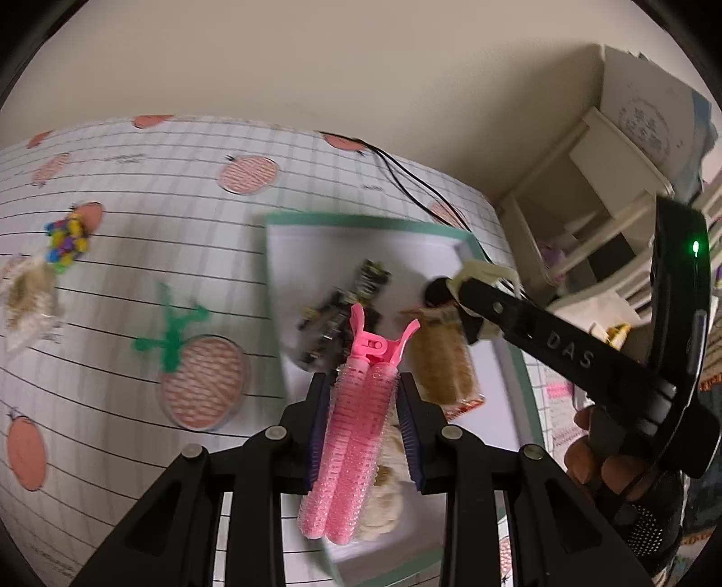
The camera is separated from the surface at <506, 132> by 14 inches.
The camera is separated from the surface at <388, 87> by 12 inches.
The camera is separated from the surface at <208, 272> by 8 inches.
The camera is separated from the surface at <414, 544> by 6 inches.
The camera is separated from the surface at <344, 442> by 4 inches.
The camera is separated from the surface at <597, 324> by 15 inches.
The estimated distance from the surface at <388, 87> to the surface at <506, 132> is 9 inches.
